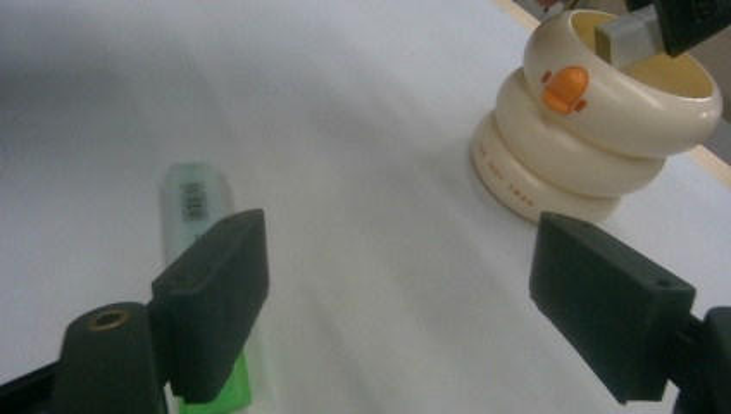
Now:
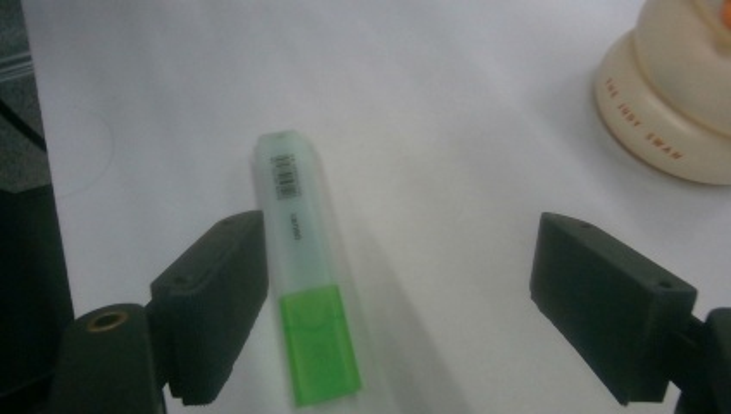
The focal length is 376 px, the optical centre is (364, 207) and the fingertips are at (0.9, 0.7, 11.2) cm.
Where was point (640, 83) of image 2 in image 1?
[502, 147]
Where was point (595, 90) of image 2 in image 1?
[471, 150]
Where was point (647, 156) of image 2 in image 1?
[509, 203]
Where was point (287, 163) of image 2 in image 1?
[196, 189]
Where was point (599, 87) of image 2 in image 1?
[473, 147]
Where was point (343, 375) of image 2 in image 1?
[235, 391]
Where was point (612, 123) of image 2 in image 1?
[484, 176]
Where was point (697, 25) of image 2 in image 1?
[531, 105]
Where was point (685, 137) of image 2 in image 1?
[535, 188]
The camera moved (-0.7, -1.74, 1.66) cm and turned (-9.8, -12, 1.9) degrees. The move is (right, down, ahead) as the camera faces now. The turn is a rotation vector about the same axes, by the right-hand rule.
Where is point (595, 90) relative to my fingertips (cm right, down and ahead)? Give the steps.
In image 1: (471, 150)
Lens distortion: small
Corrected for the turn = (471, 150) rotated by (9.8, 12, -1.9) degrees = (567, 68)
Parallax in x = 567 - 595 = -28 px
Pixels from centre = 567 - 364 = 203 px
Depth = (focal length * move right - pixels from centre * move ahead) / parallax = (376 * (-0.7) - 203 * 1.66) / (-28) = (-263.2 - 336.98) / (-28) = -600.18 / (-28) = 21.4 cm
Right of the camera ≈ 13.3 cm
Down from the camera ≈ -6.7 cm
Offset = (right, down, depth) - fingertips = (13.3, -6.7, 21.4) - (0.9, 0.7, 11.2) = (12.4, -7.4, 10.2) cm
Would the fingertips close on that exact spot? no
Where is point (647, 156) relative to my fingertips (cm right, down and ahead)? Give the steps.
In image 1: (509, 203)
Lens distortion: small
Corrected for the turn = (509, 203) rotated by (9.8, 12, -1.9) degrees = (612, 126)
Parallax in x = 612 - 647 = -35 px
Pixels from centre = 612 - 364 = 248 px
Depth = (focal length * move right - pixels from centre * move ahead) / parallax = (376 * (-0.7) - 248 * 1.66) / (-35) = (-263.2 - 411.68) / (-35) = -674.88 / (-35) = 19.3 cm
Right of the camera ≈ 14.7 cm
Down from the camera ≈ -2.7 cm
Offset = (right, down, depth) - fingertips = (14.7, -2.7, 19.3) - (0.9, 0.7, 11.2) = (13.8, -3.4, 8.1) cm
Would the fingertips close on that exact spot? no
